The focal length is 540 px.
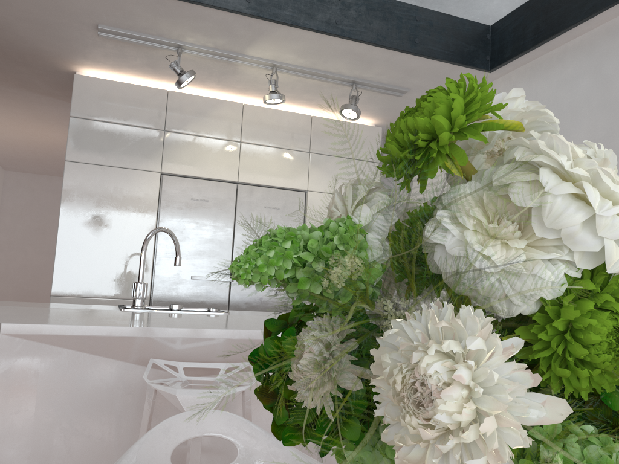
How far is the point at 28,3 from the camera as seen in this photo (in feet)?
9.60

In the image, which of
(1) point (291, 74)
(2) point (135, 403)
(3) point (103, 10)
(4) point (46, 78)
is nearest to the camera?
(2) point (135, 403)

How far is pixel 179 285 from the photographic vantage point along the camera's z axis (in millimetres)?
3848

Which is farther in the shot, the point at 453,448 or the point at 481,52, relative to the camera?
the point at 481,52

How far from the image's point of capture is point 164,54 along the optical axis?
3479mm

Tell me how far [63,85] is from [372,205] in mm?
4405

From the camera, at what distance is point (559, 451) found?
0.23m

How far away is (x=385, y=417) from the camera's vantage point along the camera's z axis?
0.27 meters

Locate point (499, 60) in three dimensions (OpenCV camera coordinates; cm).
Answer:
(119, -108, 336)

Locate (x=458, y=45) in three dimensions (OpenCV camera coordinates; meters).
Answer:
(0.94, -1.18, 3.37)

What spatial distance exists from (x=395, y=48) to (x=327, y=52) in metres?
0.41

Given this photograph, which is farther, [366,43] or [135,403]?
[366,43]

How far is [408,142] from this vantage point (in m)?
0.31

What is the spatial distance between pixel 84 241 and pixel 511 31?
3.07m

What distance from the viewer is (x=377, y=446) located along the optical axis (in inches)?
10.9

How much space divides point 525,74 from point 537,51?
19 cm

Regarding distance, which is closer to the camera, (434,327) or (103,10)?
(434,327)

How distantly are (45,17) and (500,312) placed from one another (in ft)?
11.4

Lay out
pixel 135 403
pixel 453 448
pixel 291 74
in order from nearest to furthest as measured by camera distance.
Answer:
pixel 453 448, pixel 135 403, pixel 291 74

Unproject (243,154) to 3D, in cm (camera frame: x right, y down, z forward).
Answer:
(-50, -59, 409)

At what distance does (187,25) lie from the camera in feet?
10.1

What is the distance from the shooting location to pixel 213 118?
4.03 m

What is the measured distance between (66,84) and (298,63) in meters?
1.89
